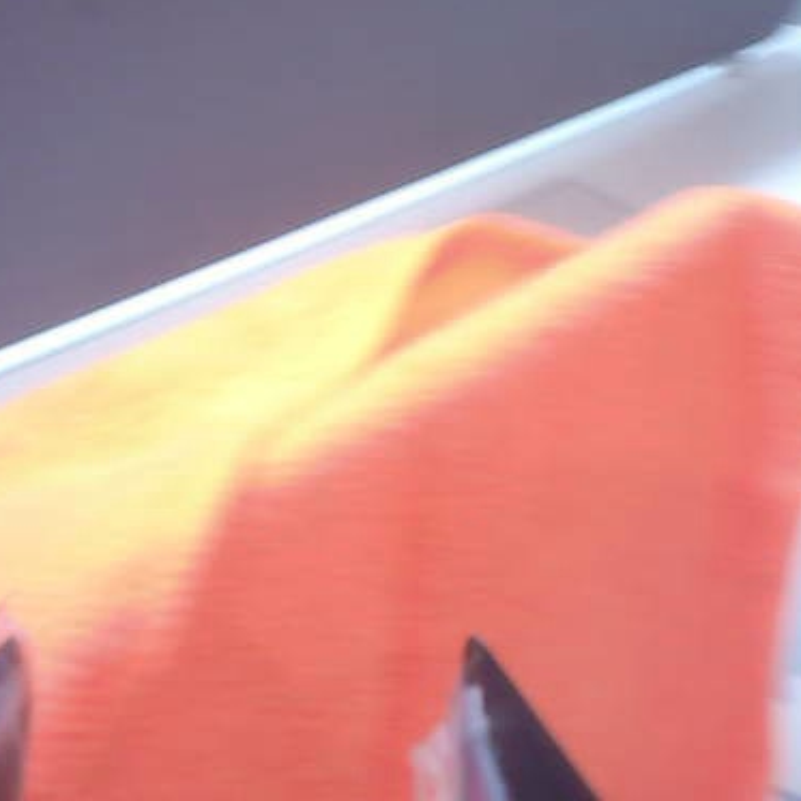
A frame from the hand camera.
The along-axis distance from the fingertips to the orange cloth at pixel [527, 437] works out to 84 mm.
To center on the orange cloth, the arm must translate right.
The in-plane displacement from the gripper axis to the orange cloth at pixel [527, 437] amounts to 45 mm to the right and 36 mm down.
